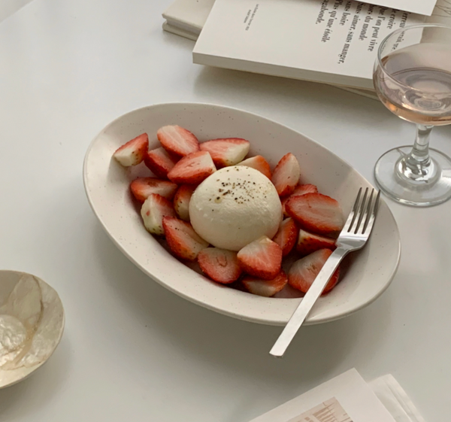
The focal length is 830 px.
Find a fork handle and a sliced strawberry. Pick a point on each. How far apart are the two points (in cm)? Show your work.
Fork handle: pixel (308, 302), depth ≈ 63.0 cm
Sliced strawberry: pixel (316, 213), depth ≈ 69.9 cm
Offset across the image ≈ 6.9 cm
Depth offset = 69.9 - 63.0 = 6.9 cm
Distance = sqrt(offset across the image^2 + depth offset^2) = sqrt(6.9^2 + 6.9^2) = 9.8 cm
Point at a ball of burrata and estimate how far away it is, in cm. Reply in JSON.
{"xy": [235, 207], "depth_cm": 69.3}
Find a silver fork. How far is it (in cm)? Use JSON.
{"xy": [344, 246], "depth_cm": 67.5}
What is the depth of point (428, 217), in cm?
74.9
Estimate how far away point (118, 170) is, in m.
0.740
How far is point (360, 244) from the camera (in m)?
0.675
